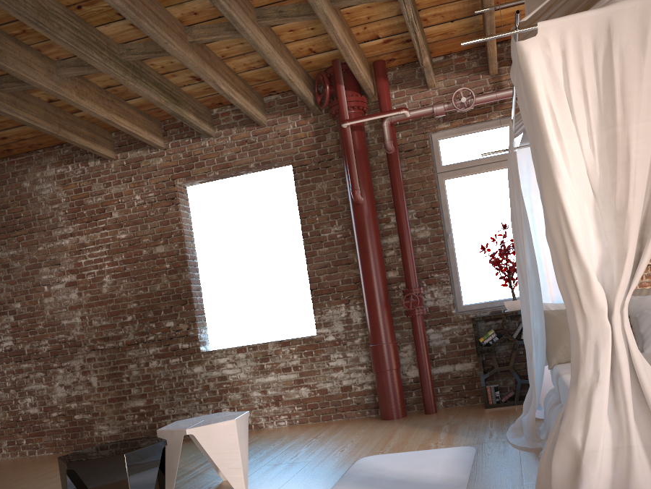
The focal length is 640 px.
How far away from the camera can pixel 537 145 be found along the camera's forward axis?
265 centimetres

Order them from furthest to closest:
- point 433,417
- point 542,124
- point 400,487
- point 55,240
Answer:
1. point 55,240
2. point 433,417
3. point 400,487
4. point 542,124

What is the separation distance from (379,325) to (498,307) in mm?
1176

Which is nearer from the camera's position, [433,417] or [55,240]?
[433,417]

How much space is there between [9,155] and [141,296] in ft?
7.37

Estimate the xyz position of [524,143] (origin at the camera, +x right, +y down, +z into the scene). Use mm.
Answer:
(1483, -751, 4744)

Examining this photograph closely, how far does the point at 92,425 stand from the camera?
7.07 metres

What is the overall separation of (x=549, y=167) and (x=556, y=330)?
2.12m

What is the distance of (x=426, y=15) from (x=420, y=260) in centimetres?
218

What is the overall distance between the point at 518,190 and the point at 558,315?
1.01m

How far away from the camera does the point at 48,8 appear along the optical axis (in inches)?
182

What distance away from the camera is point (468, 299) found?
6129 millimetres

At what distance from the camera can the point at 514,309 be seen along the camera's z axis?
224 inches

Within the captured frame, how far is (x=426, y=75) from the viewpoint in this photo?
5980mm

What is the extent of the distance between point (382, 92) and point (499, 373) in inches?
114

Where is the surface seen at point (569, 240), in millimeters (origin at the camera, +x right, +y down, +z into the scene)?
(978, -18, 2507)

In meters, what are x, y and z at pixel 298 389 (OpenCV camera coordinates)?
(-0.27, 1.48, 6.44)

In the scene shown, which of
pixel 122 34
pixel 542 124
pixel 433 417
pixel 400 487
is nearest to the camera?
pixel 542 124

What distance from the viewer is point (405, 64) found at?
637 centimetres

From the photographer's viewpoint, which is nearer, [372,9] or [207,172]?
[372,9]

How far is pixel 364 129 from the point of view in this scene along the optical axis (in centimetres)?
624

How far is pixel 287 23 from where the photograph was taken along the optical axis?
536cm

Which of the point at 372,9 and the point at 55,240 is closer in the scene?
the point at 372,9
